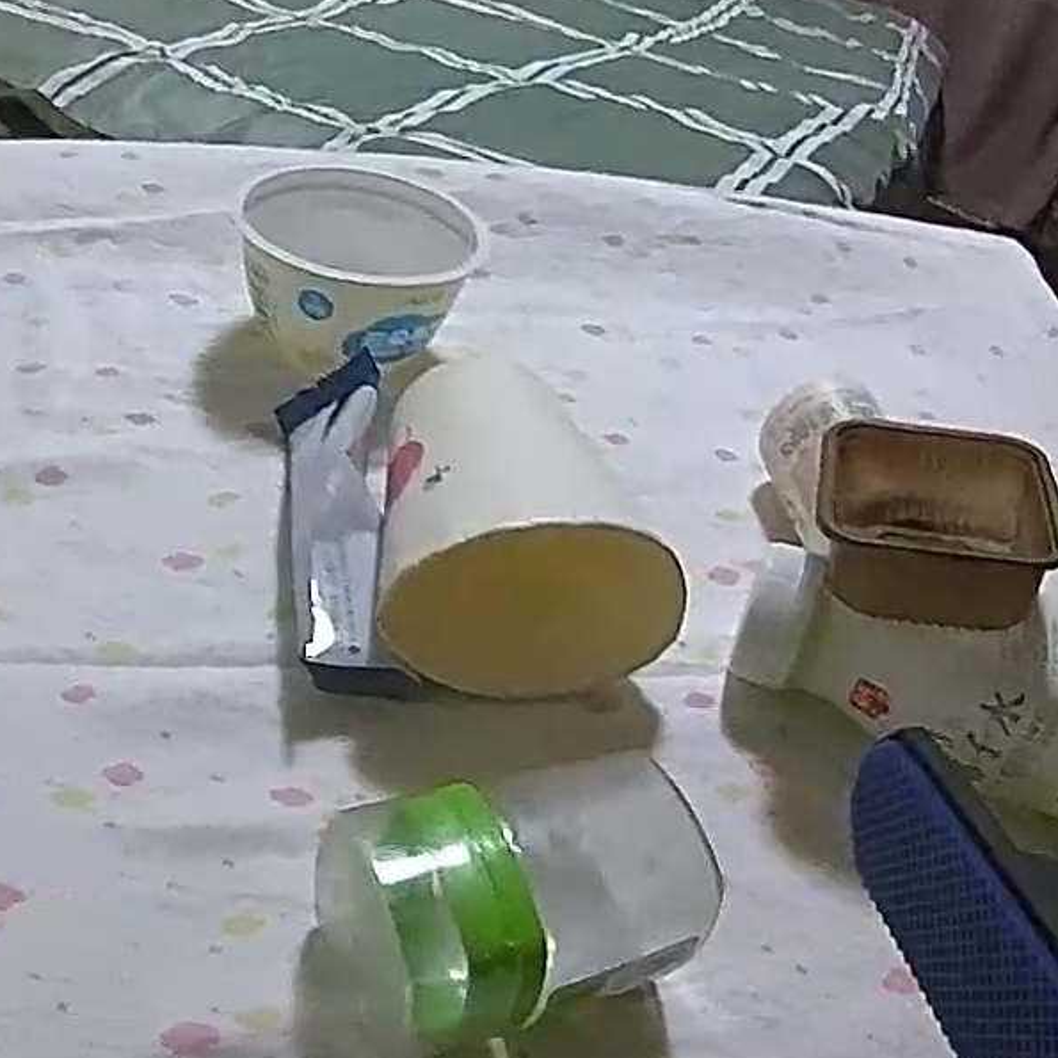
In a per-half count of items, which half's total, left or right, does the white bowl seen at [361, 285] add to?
left
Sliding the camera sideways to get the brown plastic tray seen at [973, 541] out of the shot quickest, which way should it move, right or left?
left
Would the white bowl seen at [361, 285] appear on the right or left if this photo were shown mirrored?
right
